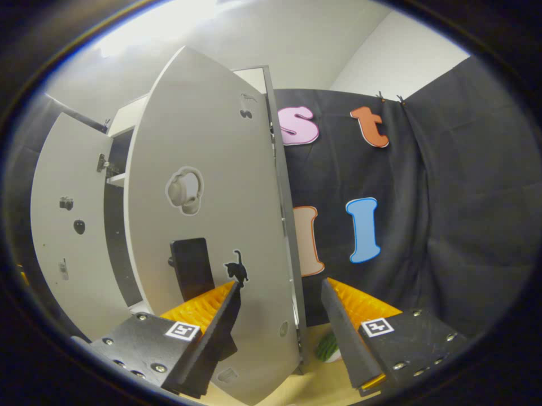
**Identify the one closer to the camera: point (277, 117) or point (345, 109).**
Point (277, 117).

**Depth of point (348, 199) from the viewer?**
~72.1 centimetres.

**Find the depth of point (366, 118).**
~75.5 centimetres.

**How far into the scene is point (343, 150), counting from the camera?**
~73.3 centimetres.

